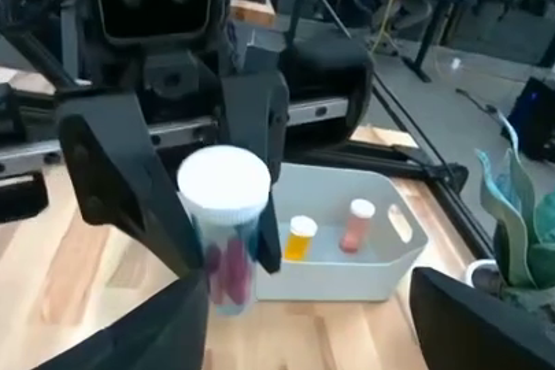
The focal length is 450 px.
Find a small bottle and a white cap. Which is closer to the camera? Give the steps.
Small bottle: pixel (363, 210), depth ~ 49.0 cm
White cap: pixel (222, 177), depth ~ 12.4 cm
Compare the depths: 12.4 < 49.0
Answer: white cap
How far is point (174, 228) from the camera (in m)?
0.140
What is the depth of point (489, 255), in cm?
55.5
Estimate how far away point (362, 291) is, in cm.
45.0
